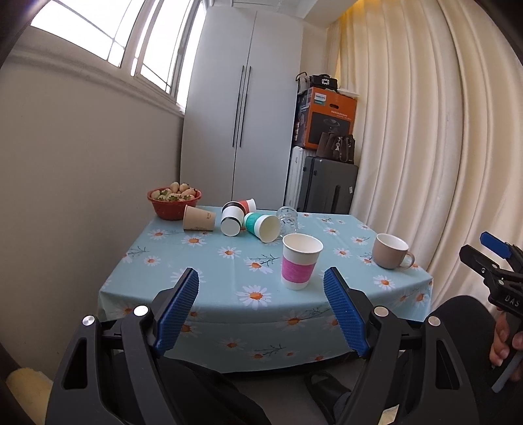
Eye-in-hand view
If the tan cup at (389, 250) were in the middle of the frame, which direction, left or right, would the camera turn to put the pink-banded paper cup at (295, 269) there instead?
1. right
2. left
2
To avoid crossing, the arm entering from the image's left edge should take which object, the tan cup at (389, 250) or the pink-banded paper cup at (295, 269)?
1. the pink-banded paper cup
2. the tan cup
1
